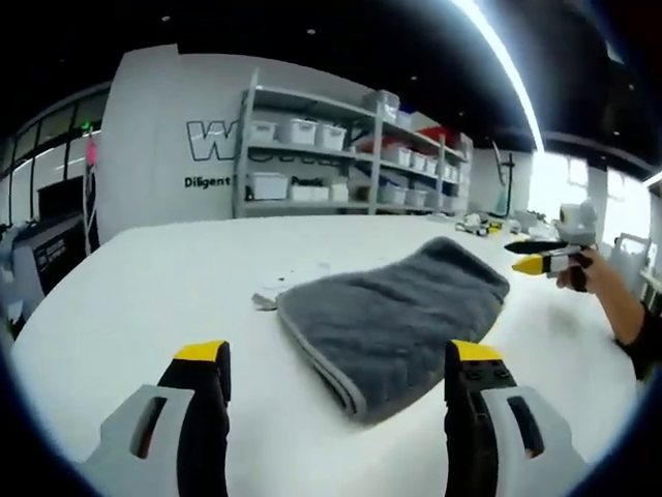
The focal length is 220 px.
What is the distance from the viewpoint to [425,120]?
3.756 meters

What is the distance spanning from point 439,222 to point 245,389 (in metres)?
1.328

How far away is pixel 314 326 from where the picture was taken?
0.185 metres

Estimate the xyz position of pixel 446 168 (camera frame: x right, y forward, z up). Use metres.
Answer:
(2.021, 3.434, 1.436)

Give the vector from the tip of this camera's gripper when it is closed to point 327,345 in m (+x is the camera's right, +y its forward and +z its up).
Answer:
(-0.003, 0.036, -0.026)

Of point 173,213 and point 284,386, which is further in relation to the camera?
point 173,213

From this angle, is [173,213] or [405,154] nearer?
[173,213]

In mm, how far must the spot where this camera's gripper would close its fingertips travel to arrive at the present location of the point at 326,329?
58

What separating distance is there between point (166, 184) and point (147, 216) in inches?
15.81

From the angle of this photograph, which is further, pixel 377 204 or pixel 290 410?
pixel 377 204

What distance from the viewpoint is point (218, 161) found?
2.059m

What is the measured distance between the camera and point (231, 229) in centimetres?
64.0

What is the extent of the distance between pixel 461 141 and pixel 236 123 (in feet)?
14.826

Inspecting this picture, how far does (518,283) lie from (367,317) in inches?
16.49

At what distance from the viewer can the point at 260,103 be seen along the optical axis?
1.905m

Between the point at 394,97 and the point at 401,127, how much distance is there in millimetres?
455

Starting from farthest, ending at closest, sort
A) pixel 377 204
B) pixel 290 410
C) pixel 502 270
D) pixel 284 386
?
pixel 377 204 → pixel 502 270 → pixel 284 386 → pixel 290 410

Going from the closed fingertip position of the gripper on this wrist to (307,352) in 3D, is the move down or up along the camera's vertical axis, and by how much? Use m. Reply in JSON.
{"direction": "down", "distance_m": 0.033}

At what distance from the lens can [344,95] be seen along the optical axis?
2.666 m

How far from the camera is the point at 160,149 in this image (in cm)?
159.9

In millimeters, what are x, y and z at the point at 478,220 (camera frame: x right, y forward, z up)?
(801, 1031, 153)

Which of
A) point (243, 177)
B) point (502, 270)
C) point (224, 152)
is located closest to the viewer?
point (502, 270)

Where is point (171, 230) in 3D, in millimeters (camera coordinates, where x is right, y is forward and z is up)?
(-542, 580, 57)

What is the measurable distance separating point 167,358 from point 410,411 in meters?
0.212

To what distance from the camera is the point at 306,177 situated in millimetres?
2708

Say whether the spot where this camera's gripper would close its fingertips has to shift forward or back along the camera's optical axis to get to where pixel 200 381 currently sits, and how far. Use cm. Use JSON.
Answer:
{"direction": "back", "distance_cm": 5.9}

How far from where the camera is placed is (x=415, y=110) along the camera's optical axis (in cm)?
346.2
